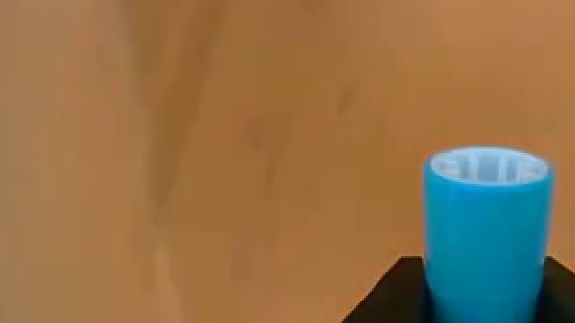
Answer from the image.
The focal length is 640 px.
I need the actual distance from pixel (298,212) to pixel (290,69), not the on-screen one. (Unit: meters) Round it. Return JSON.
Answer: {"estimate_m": 0.03}
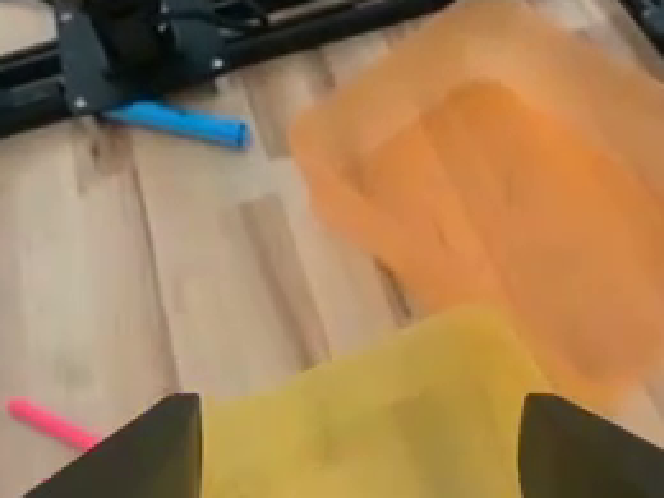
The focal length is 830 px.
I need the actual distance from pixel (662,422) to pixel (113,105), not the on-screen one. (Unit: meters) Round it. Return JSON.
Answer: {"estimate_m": 0.43}
